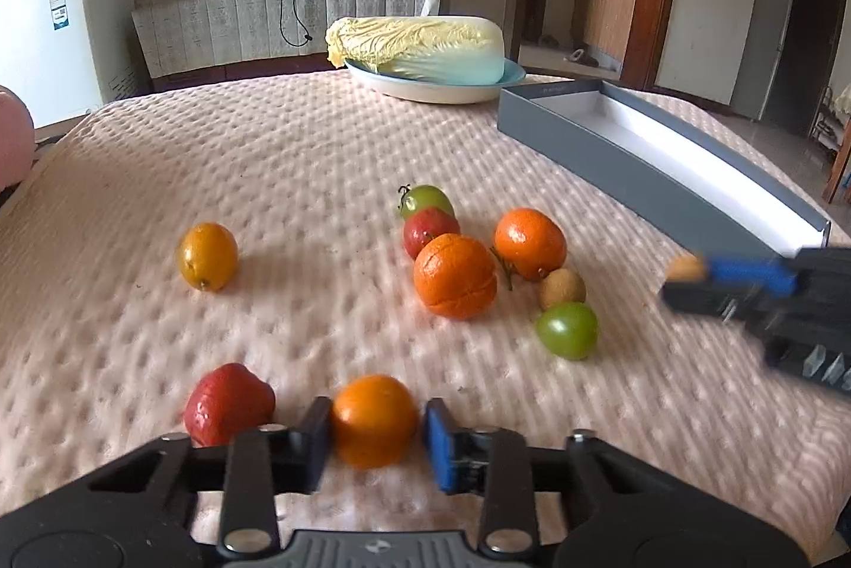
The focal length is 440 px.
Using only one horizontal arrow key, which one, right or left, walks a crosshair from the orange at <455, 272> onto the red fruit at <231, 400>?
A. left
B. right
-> A.
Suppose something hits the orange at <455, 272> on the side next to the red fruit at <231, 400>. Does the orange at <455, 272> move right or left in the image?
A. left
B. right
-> B.
